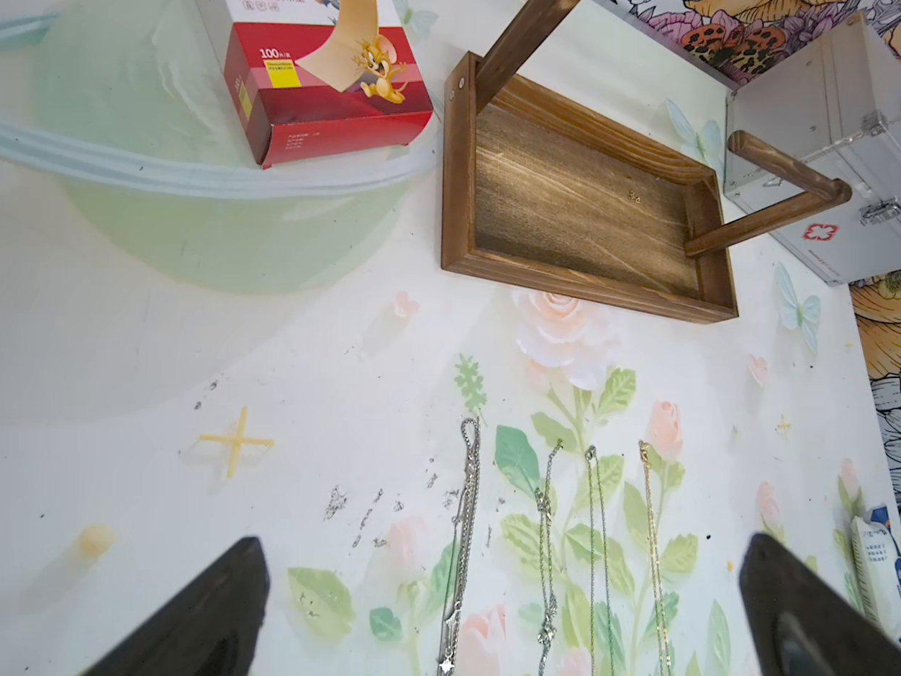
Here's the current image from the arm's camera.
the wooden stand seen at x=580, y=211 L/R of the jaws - right
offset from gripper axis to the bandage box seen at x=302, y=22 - left: 12 cm / up: 9 cm
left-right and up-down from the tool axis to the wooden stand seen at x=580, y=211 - right: 6 cm / down: 5 cm
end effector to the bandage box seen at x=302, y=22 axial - 25 cm
